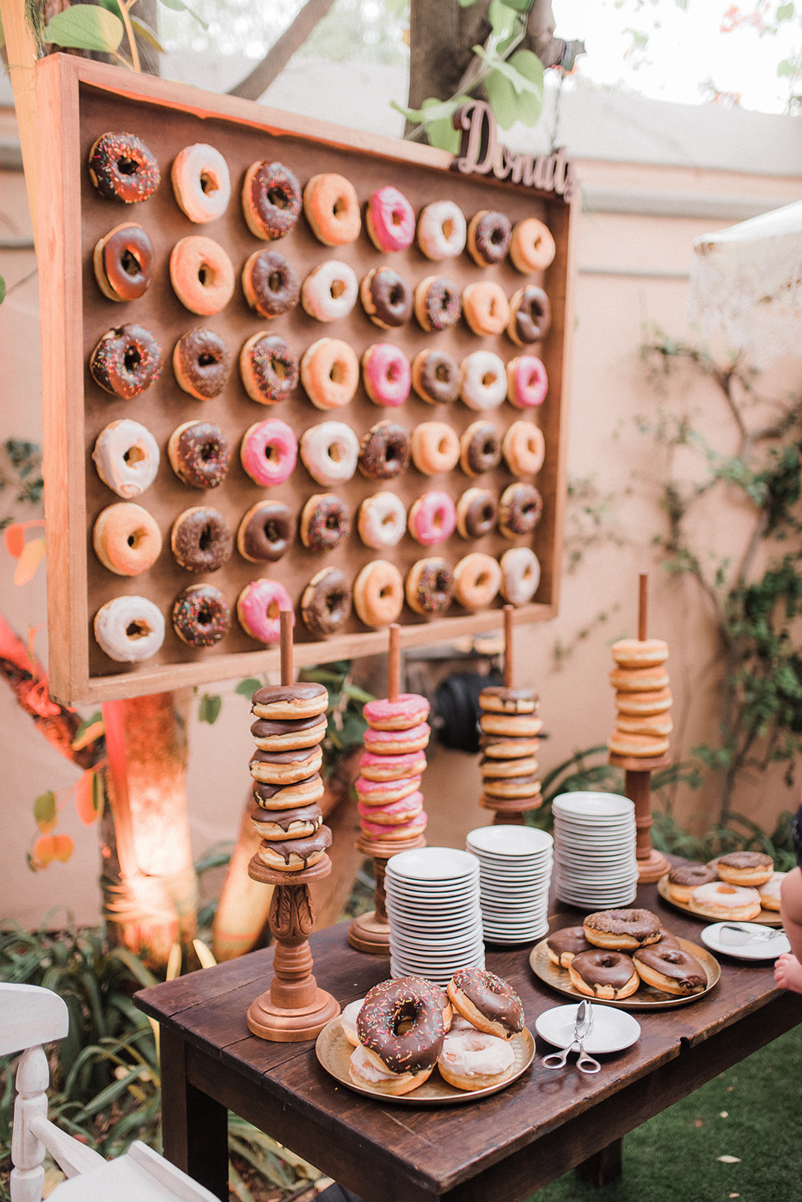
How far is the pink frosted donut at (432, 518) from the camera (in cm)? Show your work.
Edge pixels: (431, 490), (431, 545)
Real span ≈ 12.9 cm
Apparent span = 545 − 490 = 55 px
Focal length ≈ 970 px
Distance from the camera = focal length × real span ÷ apparent span = 970 × 12.9 ÷ 55 = 227.5 cm
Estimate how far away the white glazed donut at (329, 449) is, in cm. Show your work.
Edge pixels: (329, 421), (329, 486)
Real span ≈ 13.7 cm
Apparent span = 486 − 421 = 65 px
Distance from the camera = focal length × real span ÷ apparent span = 970 × 13.7 ÷ 65 = 204.4 cm
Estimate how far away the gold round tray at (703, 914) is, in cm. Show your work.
Edge pixels: (660, 895), (776, 911)
Real span ≈ 22.9 cm
Apparent span = √((776 − 660)² + (911 − 895)²) = 117 px
Distance from the camera = focal length × real span ÷ apparent span = 970 × 22.9 ÷ 117 = 189.9 cm
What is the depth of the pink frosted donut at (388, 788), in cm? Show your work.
Edge pixels: (355, 789), (419, 787)
Real span ≈ 11.7 cm
Apparent span = √((419 − 355)² + (789 − 787)²) = 64 px
Distance from the camera = focal length × real span ÷ apparent span = 970 × 11.7 ÷ 64 = 177.3 cm
